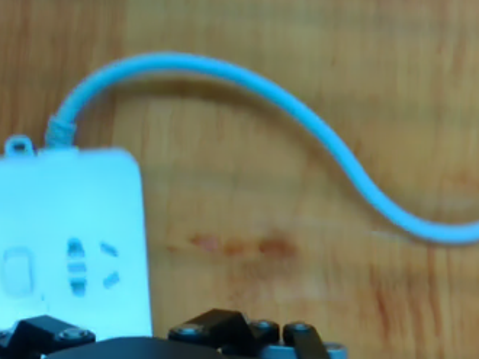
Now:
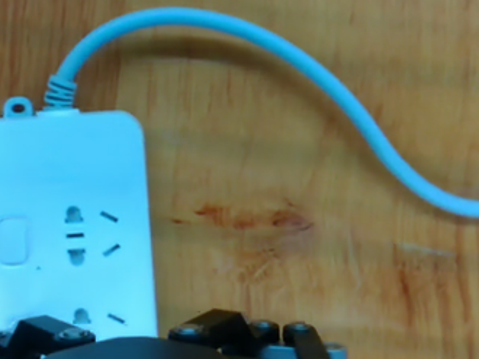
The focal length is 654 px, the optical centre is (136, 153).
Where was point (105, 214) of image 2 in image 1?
[104, 245]
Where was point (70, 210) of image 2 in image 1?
[71, 242]
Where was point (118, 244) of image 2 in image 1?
[116, 273]
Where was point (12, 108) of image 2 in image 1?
[13, 146]
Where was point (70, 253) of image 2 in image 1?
[72, 285]
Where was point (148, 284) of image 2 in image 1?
[147, 313]
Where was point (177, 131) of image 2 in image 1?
[171, 166]
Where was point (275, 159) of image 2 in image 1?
[262, 191]
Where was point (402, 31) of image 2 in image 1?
[379, 71]
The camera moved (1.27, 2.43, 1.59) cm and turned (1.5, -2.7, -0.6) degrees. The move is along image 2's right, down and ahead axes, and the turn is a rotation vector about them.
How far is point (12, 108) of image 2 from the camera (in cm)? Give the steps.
In image 1: (13, 146)
Lens distortion: small
Corrected for the turn = (13, 146) rotated by (-1.5, 2.7, 0.6) degrees = (45, 162)
Disparity in y = 162 − 108 = 54 px
Pixels from centre = 162 − 153 = 9 px
Depth = (focal length × move down − pixels from centre × move ahead) / disparity = (654 × 2.43 − 9 × 1.59) / 54 = (1589.22 − 14.31) / 54 = 1574.91 / 54 = 29.2 cm
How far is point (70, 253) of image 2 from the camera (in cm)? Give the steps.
In image 1: (72, 285)
Lens distortion: small
Corrected for the turn = (72, 285) rotated by (-1.5, 2.7, 0.6) degrees = (101, 302)
Disparity in y = 302 − 253 = 49 px
Pixels from centre = 302 − 153 = 149 px
Depth = (focal length × move down − pixels from centre × move ahead) / disparity = (654 × 2.43 − 149 × 1.59) / 49 = (1589.22 − 236.91) / 49 = 1352.31 / 49 = 27.6 cm
